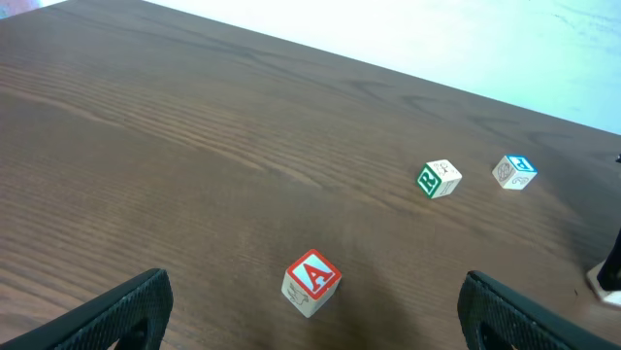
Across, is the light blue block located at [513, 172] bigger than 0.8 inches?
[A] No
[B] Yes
[B]
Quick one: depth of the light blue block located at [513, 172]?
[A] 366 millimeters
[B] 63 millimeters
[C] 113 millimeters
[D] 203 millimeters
[A]
